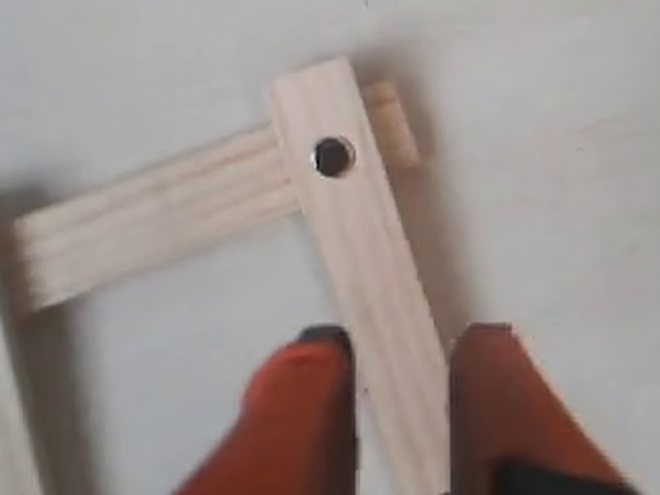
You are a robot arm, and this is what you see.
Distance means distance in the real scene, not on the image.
point 582,161 to point 305,33 dist: 6.2 cm
point 568,483 / point 297,25 distance: 13.4 cm
point 582,161 distance from lens: 20.4 cm
point 305,33 depth estimate: 19.9 cm
